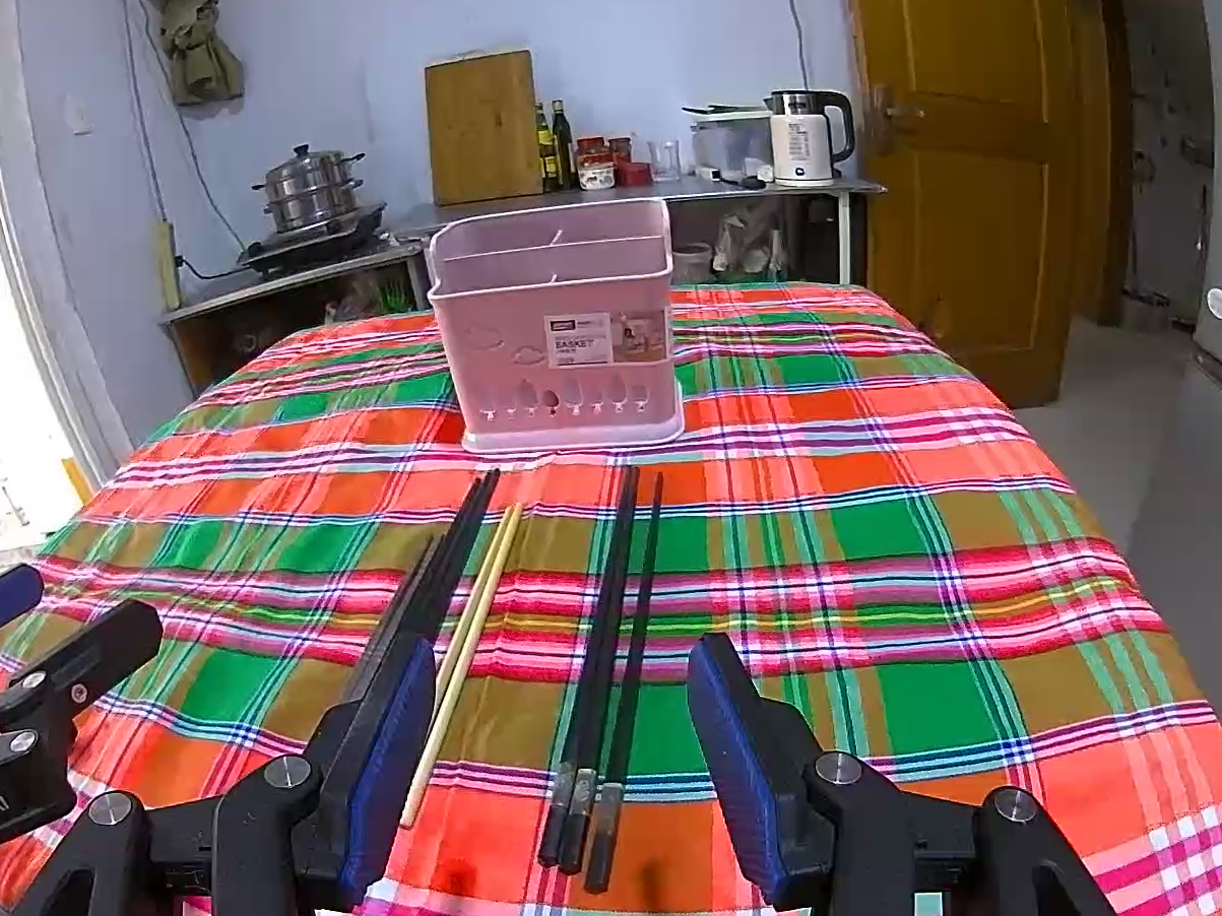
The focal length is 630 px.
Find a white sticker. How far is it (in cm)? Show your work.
Location: (580, 340)
Edges: (547, 341), (611, 338)
Size in the image = √((611 − 547)² + (341 − 338)²) = 64 px
True size ≈ 3.9 cm
Depth = focal length × true size ÷ size in the image = 630 × 3.9 ÷ 64 = 38.4 cm
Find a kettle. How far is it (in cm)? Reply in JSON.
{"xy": [800, 129], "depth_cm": 118.7}
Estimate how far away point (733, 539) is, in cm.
30.1
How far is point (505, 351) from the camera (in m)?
0.377
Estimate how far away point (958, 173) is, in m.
1.279
